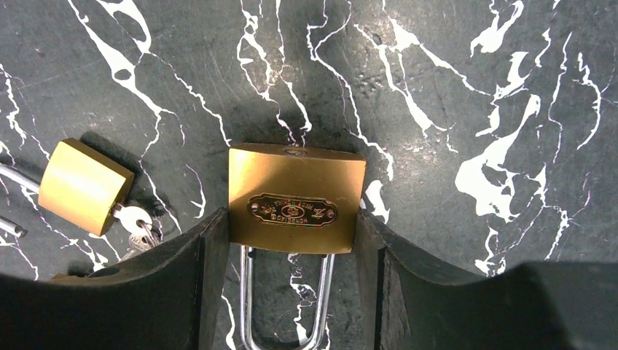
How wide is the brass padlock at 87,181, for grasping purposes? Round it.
About 3 cm across.
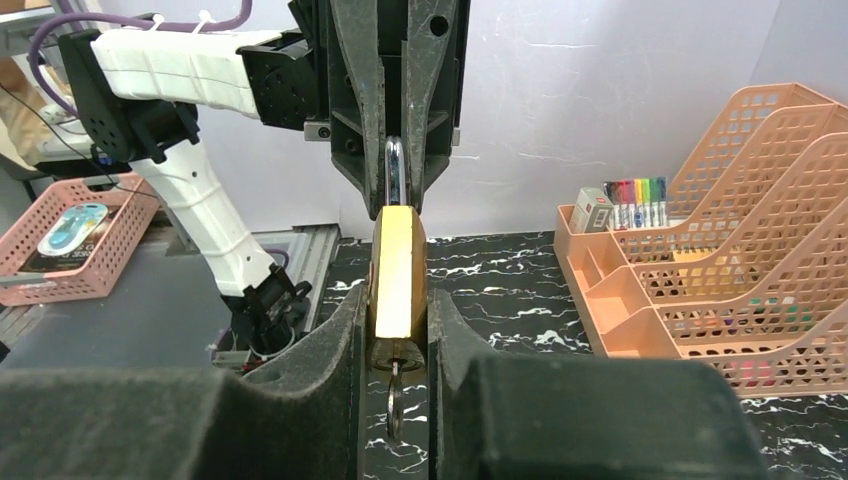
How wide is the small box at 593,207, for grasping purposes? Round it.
About 5 cm across.
